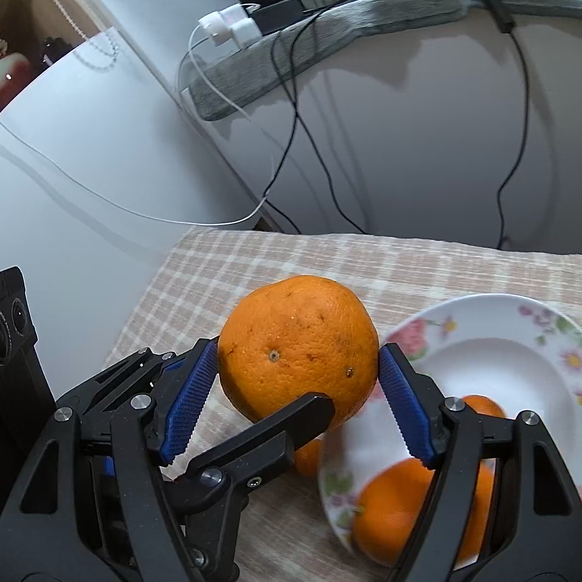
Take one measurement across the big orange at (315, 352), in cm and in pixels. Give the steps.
Actual span ≈ 6.6 cm
Edge pixels: (219, 343), (378, 358)
Span in pixels = √((378 − 219)² + (358 − 343)²) = 160 px
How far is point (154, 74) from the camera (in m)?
0.363
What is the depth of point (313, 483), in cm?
15.8
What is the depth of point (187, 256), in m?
0.410
